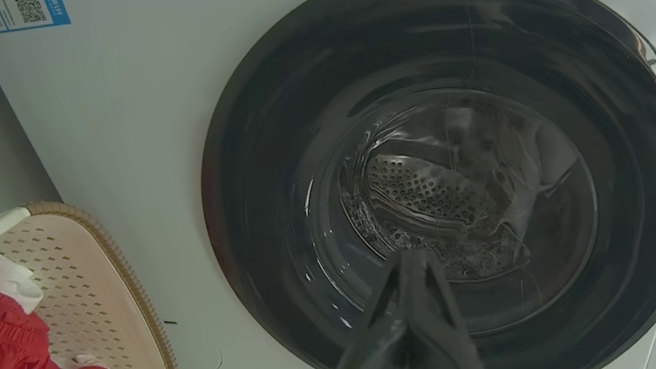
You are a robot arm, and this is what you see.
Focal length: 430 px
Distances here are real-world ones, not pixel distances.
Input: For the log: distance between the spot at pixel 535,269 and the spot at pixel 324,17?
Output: 332 mm.
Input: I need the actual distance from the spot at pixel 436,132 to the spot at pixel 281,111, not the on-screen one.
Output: 153 mm.
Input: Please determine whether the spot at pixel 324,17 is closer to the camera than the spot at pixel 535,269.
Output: Yes.
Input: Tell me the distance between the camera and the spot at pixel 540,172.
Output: 399 mm.
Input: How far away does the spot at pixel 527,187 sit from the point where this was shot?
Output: 416 mm.
